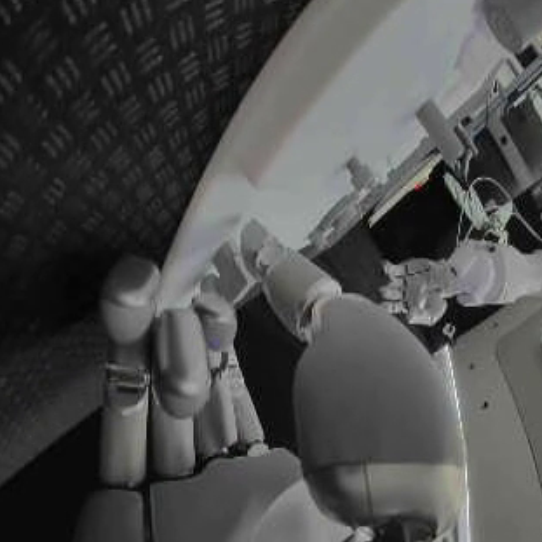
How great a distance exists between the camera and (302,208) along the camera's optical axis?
0.603ft

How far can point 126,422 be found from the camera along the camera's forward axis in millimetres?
64

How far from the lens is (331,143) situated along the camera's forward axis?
0.09 meters

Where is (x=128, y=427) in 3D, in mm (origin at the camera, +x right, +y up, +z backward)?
(-51, -42, -65)

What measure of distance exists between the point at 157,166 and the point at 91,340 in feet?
0.28

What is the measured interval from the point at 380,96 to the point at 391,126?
0.05 metres

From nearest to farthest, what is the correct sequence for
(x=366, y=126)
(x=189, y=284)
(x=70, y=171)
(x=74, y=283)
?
(x=70, y=171), (x=74, y=283), (x=366, y=126), (x=189, y=284)

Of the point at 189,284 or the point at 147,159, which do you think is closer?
the point at 147,159

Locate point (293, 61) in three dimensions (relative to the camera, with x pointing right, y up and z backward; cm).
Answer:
(0.7, 4.9, -6.0)

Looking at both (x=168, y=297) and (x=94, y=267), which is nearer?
(x=94, y=267)

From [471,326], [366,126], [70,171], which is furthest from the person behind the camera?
[471,326]

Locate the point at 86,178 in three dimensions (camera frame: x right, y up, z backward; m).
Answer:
(-0.047, 0.021, -0.049)

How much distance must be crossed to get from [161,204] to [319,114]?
5.9cm

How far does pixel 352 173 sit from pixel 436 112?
0.07 metres

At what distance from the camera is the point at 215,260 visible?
130 mm

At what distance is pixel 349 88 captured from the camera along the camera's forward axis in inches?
2.65

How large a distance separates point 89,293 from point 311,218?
7.90 inches

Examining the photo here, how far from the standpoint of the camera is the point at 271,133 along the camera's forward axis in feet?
0.23

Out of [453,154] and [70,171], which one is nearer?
[70,171]

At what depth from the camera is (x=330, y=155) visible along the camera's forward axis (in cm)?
10.2

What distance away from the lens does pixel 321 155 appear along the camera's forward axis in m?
0.10

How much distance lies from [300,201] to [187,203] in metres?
0.10

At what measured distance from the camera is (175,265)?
106 millimetres
